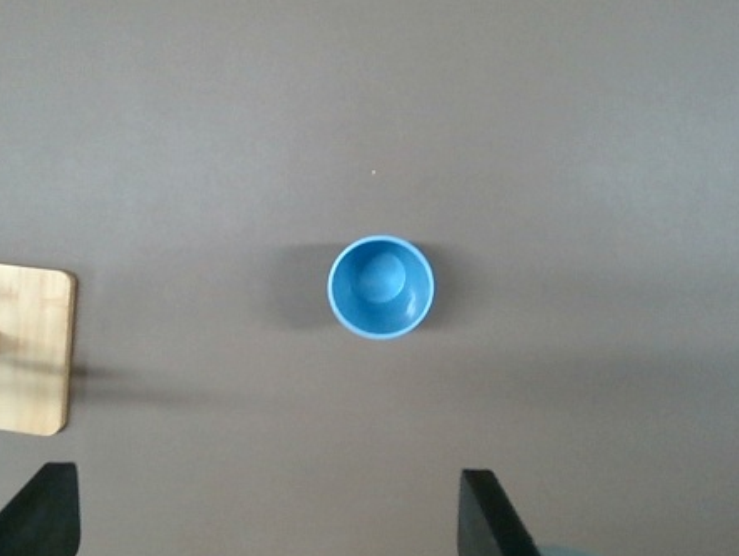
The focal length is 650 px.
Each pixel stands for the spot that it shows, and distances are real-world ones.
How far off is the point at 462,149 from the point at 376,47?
0.396 ft

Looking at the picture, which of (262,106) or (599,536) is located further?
(599,536)

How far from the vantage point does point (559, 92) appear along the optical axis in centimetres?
58.7

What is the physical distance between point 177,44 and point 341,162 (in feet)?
0.614

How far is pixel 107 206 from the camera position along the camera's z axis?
587mm

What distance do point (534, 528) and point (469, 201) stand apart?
0.308 metres

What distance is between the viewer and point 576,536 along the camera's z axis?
0.620m

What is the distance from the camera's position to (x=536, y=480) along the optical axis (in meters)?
0.615

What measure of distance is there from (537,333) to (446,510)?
0.608 ft

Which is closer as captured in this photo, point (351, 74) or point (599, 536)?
point (351, 74)

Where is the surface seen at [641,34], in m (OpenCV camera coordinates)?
(0.238, -0.215, 0.584)

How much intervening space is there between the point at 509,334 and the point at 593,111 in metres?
0.213

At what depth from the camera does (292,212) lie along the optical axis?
1.940ft

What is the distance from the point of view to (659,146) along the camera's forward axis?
1.943 ft

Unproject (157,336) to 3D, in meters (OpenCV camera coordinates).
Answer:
(-0.201, 0.055, 0.598)

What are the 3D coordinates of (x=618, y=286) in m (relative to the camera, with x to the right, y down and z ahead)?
(0.222, 0.007, 0.602)

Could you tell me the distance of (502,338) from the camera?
0.604 metres

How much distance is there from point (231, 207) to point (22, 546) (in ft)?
1.607

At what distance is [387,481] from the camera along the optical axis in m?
0.613

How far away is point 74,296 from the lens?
0.589m
